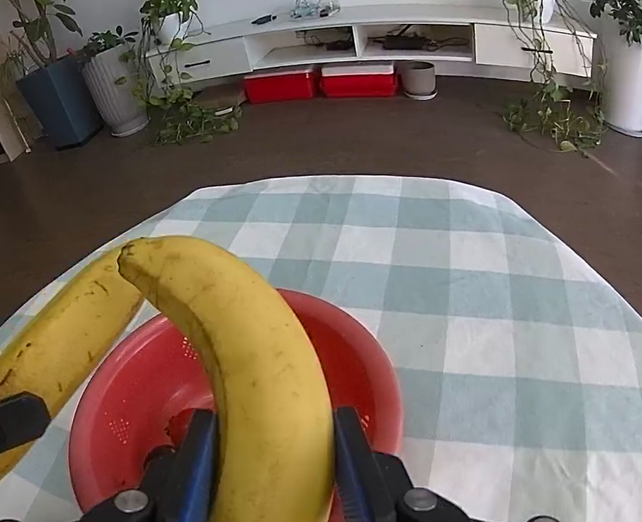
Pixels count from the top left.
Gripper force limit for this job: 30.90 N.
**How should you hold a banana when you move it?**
Gently, so it doesn't bruise.

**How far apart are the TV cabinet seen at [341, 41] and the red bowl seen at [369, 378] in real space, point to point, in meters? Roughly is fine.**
2.0 metres

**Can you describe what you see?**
A gripper is over a red bowl on a table with a checked cloth, with yellow bananas close to the camera and a low white cabinet and potted plants in the background.

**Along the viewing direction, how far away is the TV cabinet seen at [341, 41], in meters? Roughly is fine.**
1.9 metres

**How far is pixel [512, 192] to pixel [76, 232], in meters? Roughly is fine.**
1.6 metres

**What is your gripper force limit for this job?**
30.90 N

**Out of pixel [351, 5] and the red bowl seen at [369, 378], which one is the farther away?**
Pixel [351, 5]

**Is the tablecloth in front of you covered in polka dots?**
No, the tablecloth has a checked pattern.

